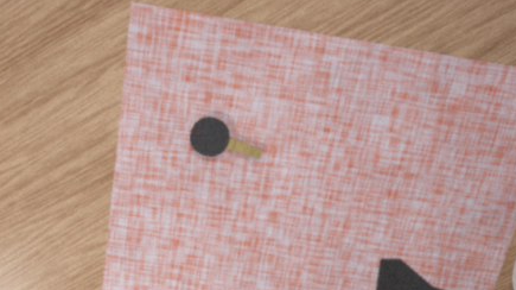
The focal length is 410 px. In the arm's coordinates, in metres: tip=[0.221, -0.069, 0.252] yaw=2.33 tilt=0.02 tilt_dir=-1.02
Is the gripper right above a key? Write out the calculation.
Key: at (217, 139)
Where the gripper would land: (197, 128)
Gap right in the picture ≈ 0.014 m
Gap up in the picture ≈ -0.007 m
Picture right, in the arm's axes = (cos(yaw), sin(yaw)) = (cos(2.33), sin(2.33)) = (-0.688, 0.725)
Picture up, in the arm's axes = (-sin(yaw), cos(yaw)) = (-0.725, -0.688)
Move = gap right × picture right + gap up × picture up = 0.014 × (-0.688, 0.725) + (-0.007) × (-0.725, -0.688) = (-0.005, 0.015) m
Goal = tip + move = (0.221, -0.069) + (-0.005, 0.015) = (0.216, -0.054) m
Length of the move = √((-0.005)² + 0.015²) = 0.016 m
Lined up (within 0.02 m)? 0.016 < 0.02, so yes
